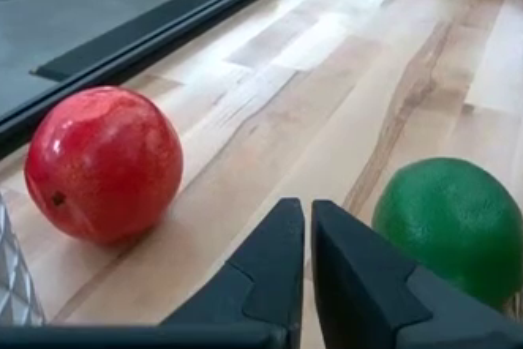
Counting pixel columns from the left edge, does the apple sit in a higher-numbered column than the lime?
no
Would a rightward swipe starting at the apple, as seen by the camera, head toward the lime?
yes
